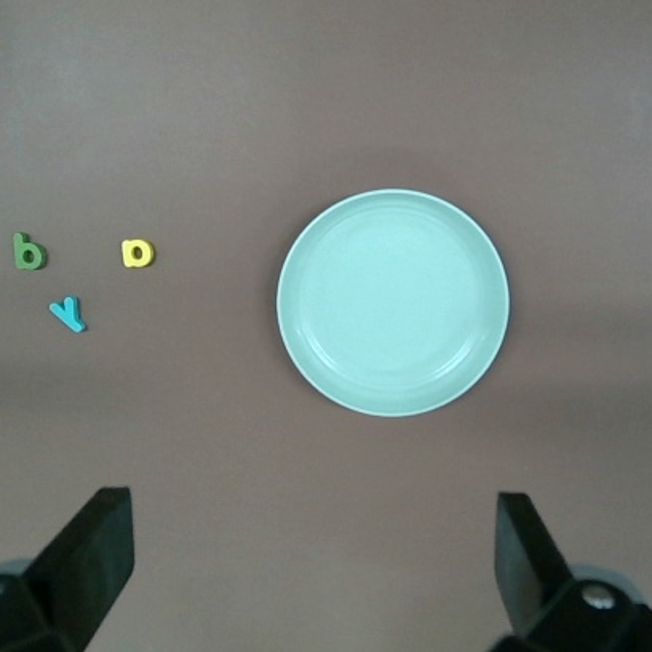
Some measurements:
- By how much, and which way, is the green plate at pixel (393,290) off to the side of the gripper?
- 4.4 cm to the right, more or less.
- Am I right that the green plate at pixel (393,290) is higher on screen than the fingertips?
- Yes.
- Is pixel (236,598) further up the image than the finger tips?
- No.
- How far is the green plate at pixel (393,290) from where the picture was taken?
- It's 54.8 cm away.
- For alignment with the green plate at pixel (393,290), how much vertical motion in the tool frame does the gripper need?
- Go 0.7 cm up.
